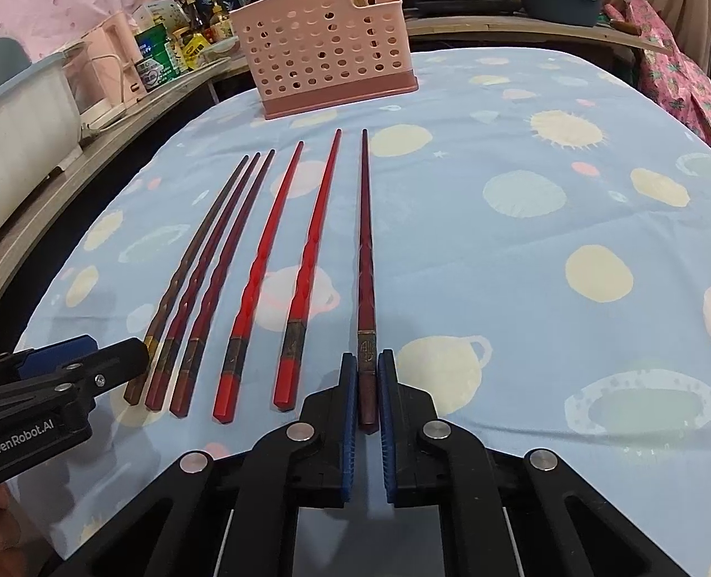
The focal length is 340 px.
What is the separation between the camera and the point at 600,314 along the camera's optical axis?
0.386ft

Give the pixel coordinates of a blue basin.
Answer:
(560,3)

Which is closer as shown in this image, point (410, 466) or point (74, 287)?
point (410, 466)

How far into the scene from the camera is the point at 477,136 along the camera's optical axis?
230 mm

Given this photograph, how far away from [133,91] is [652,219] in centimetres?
94.4

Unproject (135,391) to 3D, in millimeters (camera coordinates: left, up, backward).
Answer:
(116, -54, -148)

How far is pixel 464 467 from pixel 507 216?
0.144m

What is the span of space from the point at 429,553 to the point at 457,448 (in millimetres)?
50

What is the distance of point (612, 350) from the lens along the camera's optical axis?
0.348 feet

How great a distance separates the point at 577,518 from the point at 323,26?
40.2 cm

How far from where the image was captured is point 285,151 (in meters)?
0.285

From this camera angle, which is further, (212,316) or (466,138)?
(466,138)

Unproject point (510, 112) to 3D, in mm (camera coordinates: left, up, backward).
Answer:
(-134, 153, -249)

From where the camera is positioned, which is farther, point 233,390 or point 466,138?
point 466,138

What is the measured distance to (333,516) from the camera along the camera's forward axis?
0.318 feet

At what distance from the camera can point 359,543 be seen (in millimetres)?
89

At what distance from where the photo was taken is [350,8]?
26.3cm

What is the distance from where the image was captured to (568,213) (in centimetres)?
15.8
